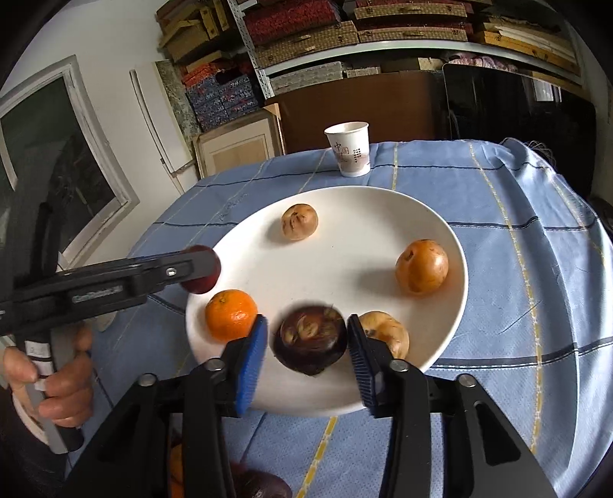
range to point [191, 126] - 1.315 m
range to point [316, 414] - 0.113 m
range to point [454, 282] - 0.152 m
